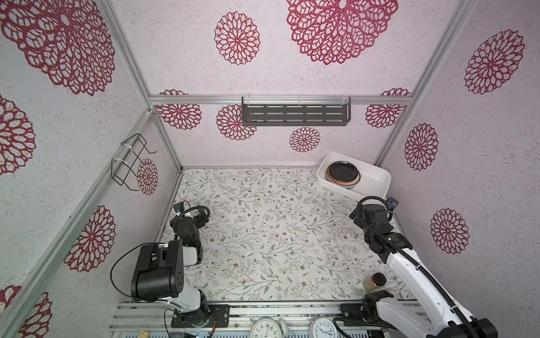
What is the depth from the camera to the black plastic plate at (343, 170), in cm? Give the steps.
Actual span: about 15.8 cm
Edges: (328, 167), (358, 174)
Span in the image = sqrt((358 - 328)^2 + (174 - 167)^2) = 31 px
Focal length: about 210 px
Depth = focal length * actual span / span in the image = 210 * 15.8 / 31 = 107.0 cm
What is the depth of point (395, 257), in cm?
53.1
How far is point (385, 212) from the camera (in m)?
0.606
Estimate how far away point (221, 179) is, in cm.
119.5
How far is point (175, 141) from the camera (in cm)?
115.1
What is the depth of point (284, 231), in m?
0.979
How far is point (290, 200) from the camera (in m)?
1.097
